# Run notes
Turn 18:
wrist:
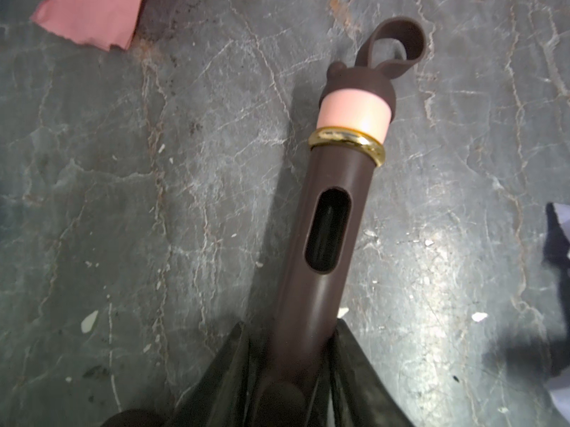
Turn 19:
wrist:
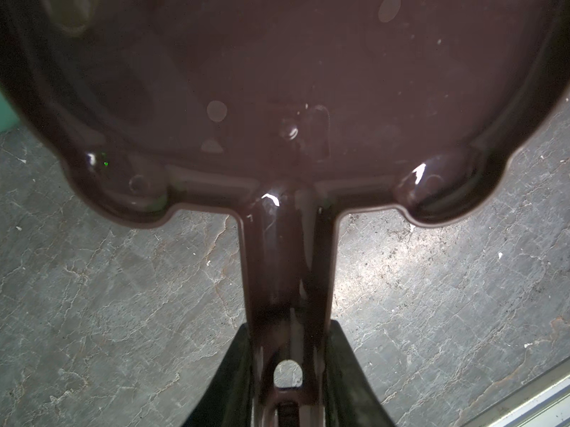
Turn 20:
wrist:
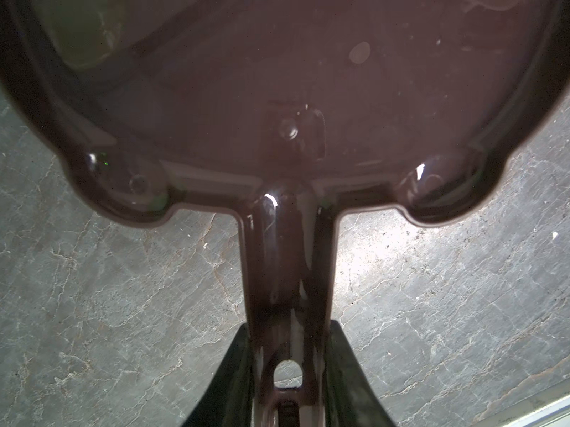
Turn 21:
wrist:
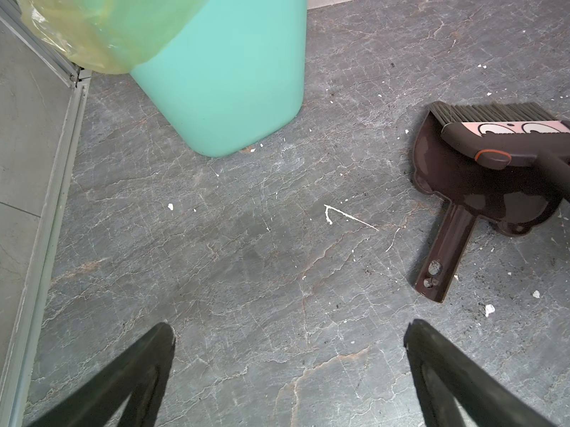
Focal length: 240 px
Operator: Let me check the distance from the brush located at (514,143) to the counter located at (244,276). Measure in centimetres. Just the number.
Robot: 32.8
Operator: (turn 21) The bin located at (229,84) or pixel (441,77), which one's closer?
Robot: bin located at (229,84)
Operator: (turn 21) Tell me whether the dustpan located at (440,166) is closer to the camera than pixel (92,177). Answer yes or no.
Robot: yes
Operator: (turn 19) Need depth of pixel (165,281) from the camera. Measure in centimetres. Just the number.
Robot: 21.8
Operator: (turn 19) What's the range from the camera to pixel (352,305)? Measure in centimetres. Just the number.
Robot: 22.7
